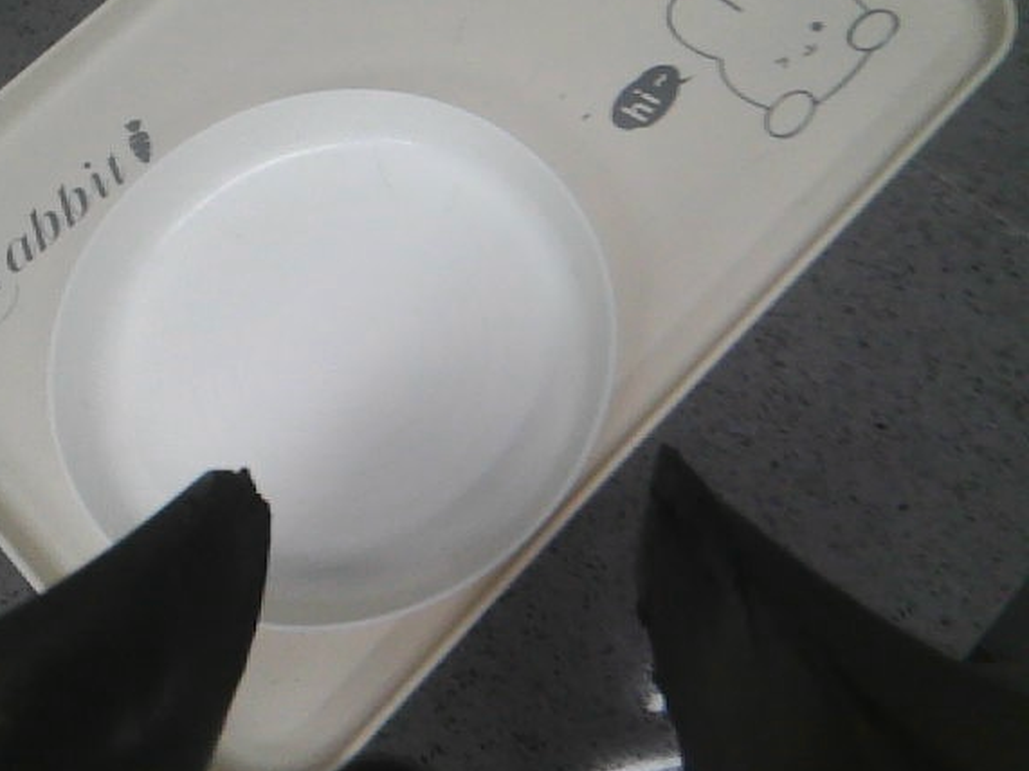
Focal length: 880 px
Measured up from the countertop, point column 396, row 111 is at 1.9 cm.
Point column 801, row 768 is 19.5 cm above the countertop.
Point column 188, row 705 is 18.7 cm above the countertop.
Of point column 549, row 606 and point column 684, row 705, point column 549, row 606 is lower.
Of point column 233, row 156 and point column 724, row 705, point column 233, row 156 is lower.
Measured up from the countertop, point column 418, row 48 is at 0.0 cm.
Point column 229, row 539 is 18.2 cm above the countertop.
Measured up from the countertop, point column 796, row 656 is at 19.8 cm.
